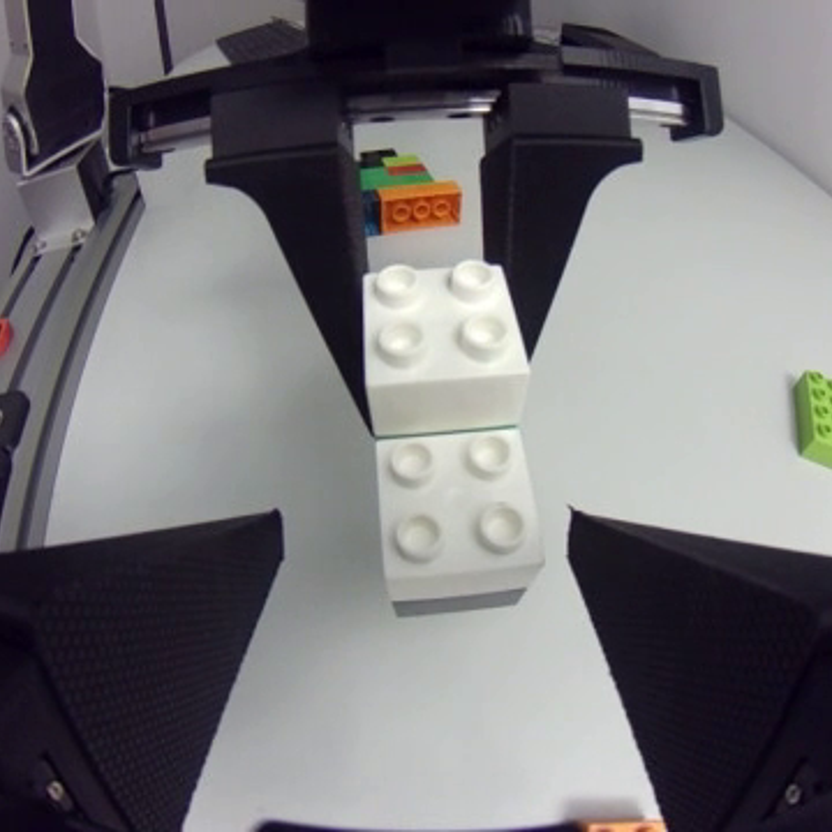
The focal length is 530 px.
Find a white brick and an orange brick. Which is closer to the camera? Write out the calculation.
White brick: at (444, 345), depth ≈ 10.3 cm
Orange brick: at (419, 206), depth ≈ 38.5 cm
Depths: 10.3 < 38.5
Answer: white brick
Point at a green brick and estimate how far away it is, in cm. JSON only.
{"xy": [814, 391], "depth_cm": 27.4}
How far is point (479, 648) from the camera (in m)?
0.199
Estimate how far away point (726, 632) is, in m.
0.056
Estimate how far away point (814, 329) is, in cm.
35.1
